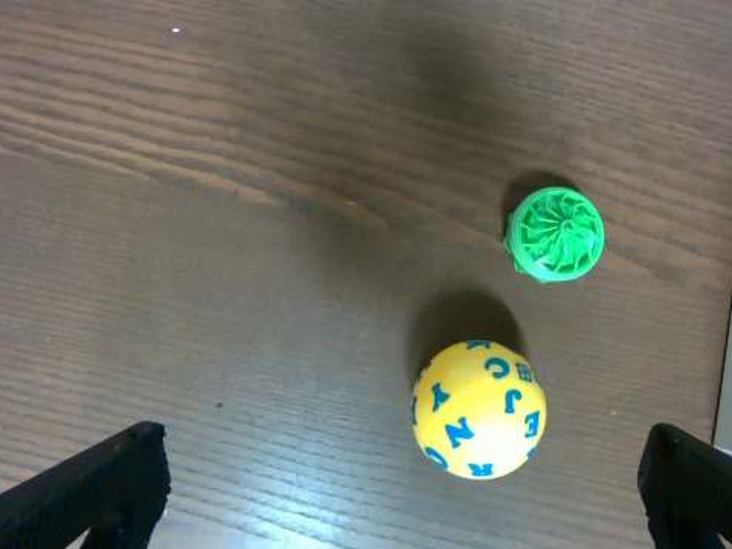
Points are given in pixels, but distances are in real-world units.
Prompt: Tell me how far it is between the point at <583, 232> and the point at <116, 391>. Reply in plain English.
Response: The Euclidean distance from the point at <583, 232> to the point at <116, 391> measures 268 millimeters.

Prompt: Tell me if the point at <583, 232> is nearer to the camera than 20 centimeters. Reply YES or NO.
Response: NO.

